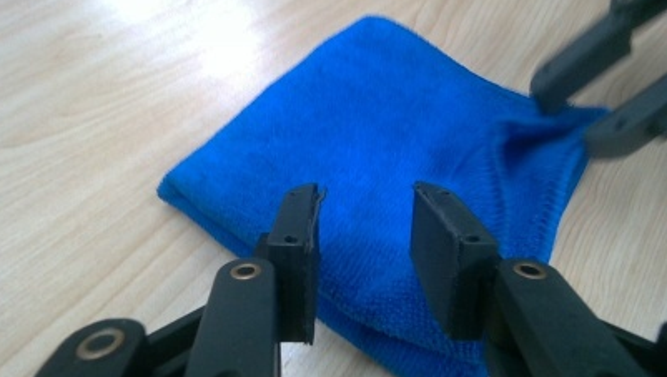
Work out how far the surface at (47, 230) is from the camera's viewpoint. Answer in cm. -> 16.1 centimeters
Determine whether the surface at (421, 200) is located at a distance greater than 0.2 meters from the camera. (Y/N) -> N
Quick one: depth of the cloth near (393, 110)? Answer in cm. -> 17.6 centimeters
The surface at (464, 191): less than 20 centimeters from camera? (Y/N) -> Y
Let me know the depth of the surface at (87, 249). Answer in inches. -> 6.1 inches
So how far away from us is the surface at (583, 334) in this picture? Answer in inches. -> 2.1 inches
